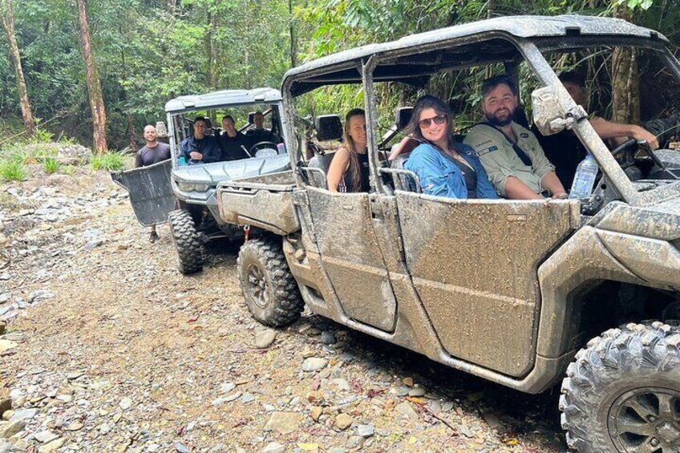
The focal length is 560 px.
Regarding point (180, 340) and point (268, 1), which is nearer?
point (180, 340)

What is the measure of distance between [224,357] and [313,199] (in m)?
1.41

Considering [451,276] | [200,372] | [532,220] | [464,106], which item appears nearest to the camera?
[532,220]

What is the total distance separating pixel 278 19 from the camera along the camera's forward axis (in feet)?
63.9

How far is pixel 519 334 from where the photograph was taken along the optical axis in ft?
8.12

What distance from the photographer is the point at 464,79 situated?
6121 millimetres

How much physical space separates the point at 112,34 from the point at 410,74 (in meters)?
19.3

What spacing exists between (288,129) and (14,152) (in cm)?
1354

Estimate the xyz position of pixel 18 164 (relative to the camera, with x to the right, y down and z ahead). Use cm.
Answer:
(-741, -142, 1280)

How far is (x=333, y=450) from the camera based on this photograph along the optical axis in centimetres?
283

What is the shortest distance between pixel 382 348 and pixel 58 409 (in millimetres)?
2135

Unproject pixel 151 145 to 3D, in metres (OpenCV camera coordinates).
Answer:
(-2.85, -1.23, 8.44)

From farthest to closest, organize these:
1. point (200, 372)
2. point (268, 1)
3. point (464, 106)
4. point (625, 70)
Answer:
1. point (268, 1)
2. point (464, 106)
3. point (625, 70)
4. point (200, 372)

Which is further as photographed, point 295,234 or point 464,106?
point 464,106

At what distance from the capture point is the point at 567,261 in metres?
2.17

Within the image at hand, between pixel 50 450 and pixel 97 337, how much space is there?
1669 millimetres

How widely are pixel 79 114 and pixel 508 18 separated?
23950mm

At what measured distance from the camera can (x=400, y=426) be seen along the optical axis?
2.97 metres

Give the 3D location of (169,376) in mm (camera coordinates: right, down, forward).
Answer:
(-1171, 1031, 3824)

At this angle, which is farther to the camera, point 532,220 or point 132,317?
point 132,317

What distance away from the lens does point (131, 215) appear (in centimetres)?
1020

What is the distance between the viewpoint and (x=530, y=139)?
3539mm

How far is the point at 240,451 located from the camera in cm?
289
